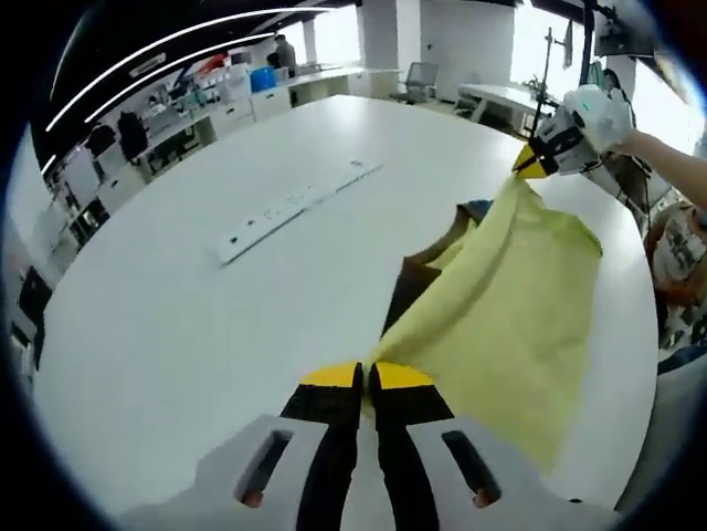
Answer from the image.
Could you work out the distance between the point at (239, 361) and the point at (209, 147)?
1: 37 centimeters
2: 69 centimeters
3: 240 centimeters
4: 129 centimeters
2
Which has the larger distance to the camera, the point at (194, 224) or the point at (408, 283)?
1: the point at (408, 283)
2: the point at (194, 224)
2
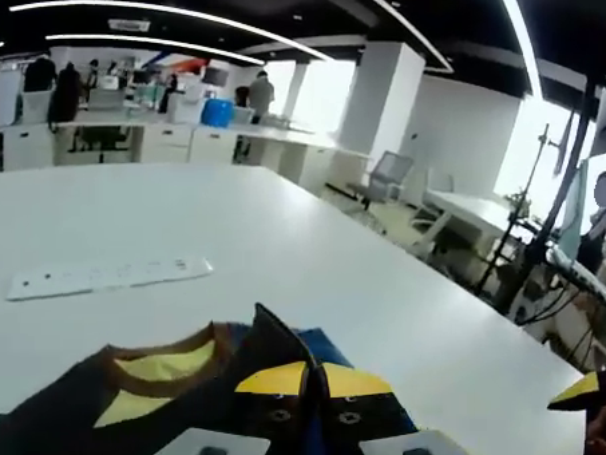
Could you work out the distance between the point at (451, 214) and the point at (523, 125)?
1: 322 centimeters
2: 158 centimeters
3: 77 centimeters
1
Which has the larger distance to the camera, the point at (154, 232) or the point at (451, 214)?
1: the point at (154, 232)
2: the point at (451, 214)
2
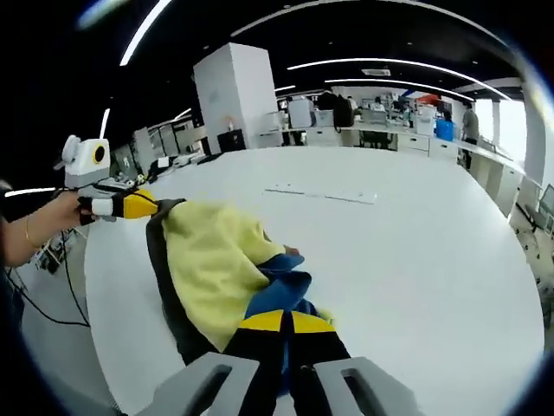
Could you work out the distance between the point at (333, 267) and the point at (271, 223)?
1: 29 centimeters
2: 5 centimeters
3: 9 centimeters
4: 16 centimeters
4
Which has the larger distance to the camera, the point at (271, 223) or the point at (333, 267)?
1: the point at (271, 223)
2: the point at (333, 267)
1
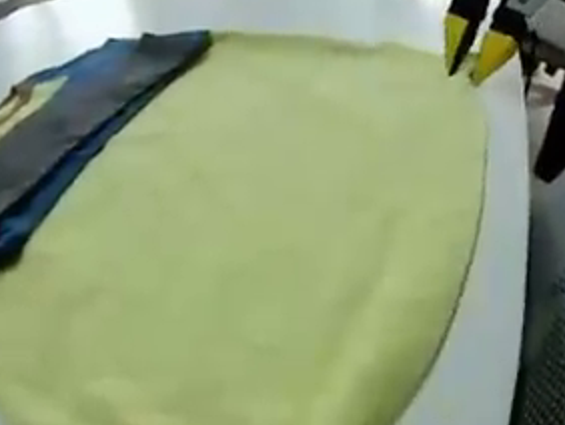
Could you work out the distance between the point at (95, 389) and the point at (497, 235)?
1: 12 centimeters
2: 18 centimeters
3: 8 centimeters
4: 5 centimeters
2
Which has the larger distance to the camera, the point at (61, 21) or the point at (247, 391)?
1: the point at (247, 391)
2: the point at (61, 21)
2
